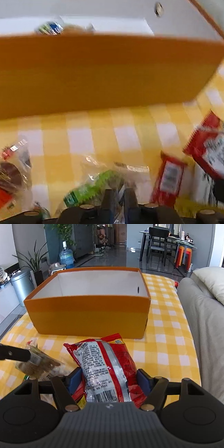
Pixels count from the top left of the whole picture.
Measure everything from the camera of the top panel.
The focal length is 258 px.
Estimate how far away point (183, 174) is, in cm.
27.8
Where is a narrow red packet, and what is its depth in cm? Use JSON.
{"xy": [168, 183], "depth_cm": 26.9}
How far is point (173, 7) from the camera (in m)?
0.38
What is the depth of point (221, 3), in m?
0.74
